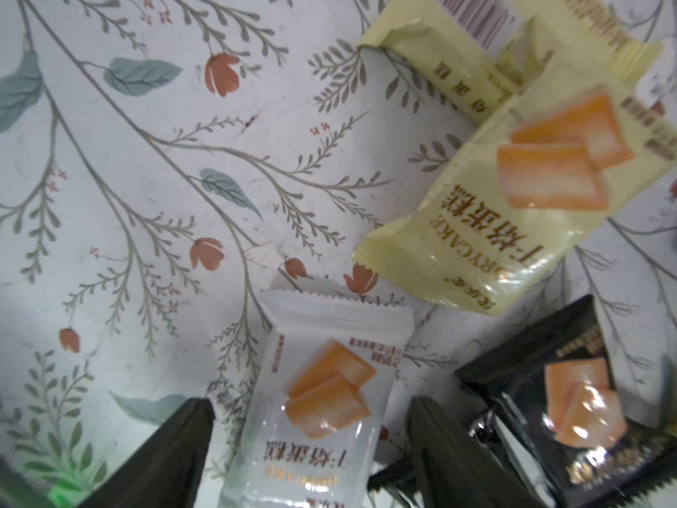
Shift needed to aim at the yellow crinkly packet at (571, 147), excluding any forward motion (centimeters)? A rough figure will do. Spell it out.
right: seven centimetres, up: eight centimetres
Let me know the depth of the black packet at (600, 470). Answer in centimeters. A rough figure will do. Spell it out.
ten centimetres
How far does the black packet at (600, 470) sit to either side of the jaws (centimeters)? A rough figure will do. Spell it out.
right: ten centimetres
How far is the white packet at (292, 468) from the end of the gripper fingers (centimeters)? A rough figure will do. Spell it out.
two centimetres
